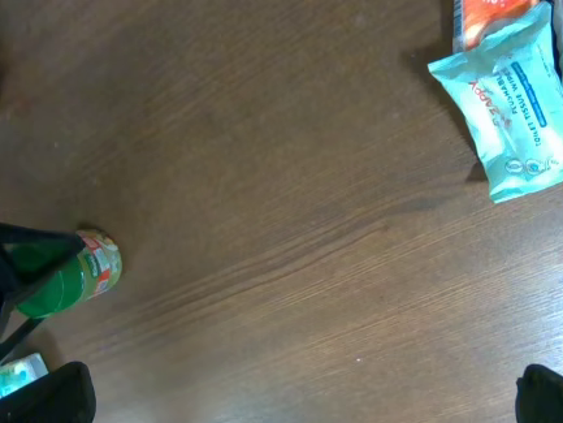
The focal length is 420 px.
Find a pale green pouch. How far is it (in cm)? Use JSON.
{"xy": [499, 78], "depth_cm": 28.6}
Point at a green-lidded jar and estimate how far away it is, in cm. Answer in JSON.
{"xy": [86, 277], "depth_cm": 36.6}
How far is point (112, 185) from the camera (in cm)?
41.5
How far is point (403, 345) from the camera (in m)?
0.38
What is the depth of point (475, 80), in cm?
29.3
